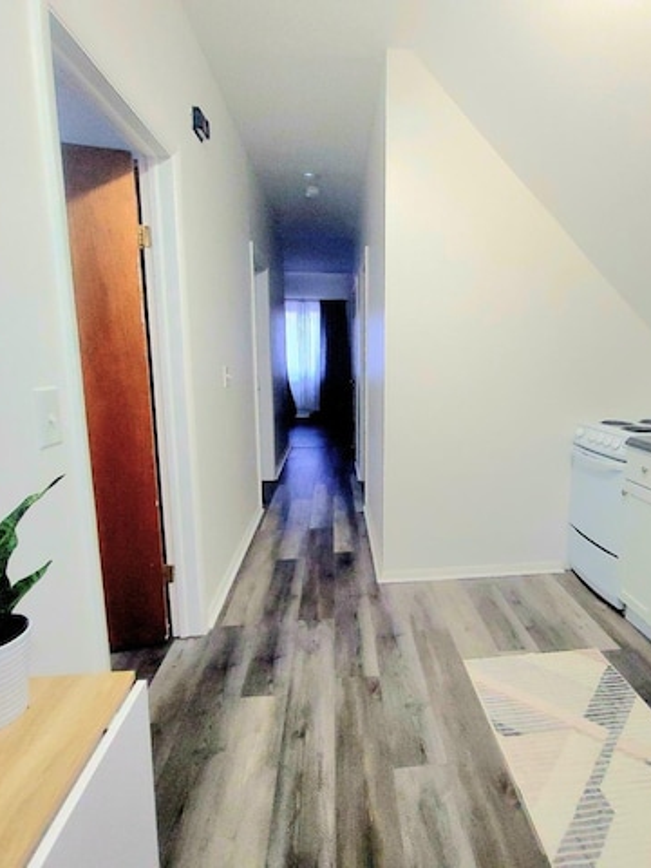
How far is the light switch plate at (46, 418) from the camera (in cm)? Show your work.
Endpoints: (46, 387), (52, 447)
True span ~ 13.7 cm
Span in pixels = sqrt((52 - 46)**2 + (447 - 387)**2) = 60 px
Focal length ~ 480 px
Distance = focal length * true span / span in pixels = 480 * 13.7 / 60 = 109.6 cm
